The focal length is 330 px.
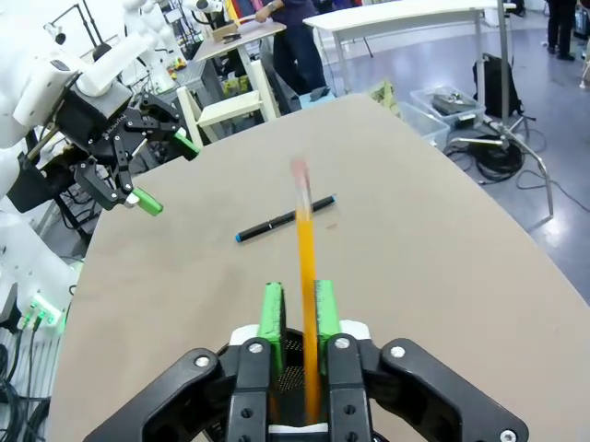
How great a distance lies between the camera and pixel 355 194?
1.360 ft

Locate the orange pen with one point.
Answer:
(306, 249)

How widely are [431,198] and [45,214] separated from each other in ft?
11.648

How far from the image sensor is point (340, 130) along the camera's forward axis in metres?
0.543

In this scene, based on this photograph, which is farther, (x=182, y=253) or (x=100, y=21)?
(x=100, y=21)

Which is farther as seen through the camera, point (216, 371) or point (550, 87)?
point (550, 87)

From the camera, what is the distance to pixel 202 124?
1.366 meters

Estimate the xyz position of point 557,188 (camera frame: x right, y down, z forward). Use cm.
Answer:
(124.8, -19.0, 124.6)

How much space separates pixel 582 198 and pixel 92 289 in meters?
1.818

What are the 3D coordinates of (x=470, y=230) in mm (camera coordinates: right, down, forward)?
(186, 3, 324)

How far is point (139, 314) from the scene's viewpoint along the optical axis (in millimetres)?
359

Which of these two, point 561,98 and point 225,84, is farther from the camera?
point 225,84

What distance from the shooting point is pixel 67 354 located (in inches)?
13.39

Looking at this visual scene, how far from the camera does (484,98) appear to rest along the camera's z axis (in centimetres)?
169.4

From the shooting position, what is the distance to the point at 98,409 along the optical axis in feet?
0.900

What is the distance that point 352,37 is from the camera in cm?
135.3

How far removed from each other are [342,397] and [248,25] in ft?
7.961

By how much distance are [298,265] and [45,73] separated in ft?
1.046
